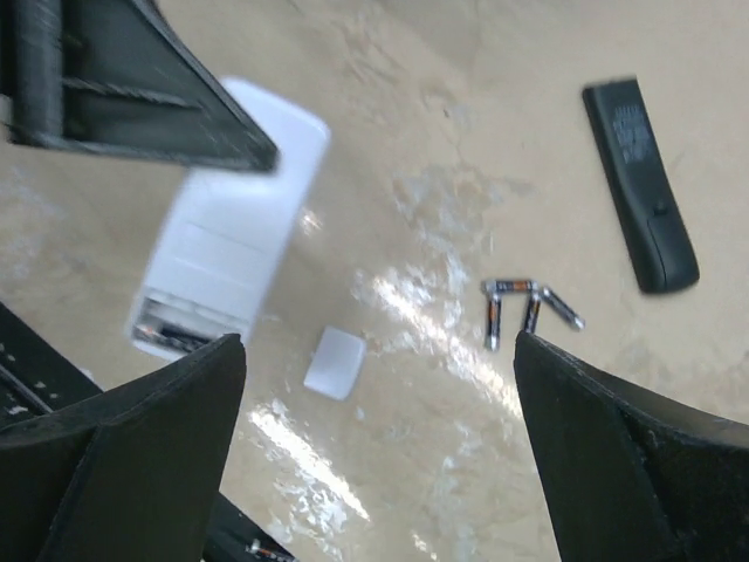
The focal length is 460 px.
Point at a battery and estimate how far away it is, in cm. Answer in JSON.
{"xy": [550, 297], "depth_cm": 35.9}
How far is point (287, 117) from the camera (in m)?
0.197
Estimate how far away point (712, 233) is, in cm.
38.6
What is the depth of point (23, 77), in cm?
15.5
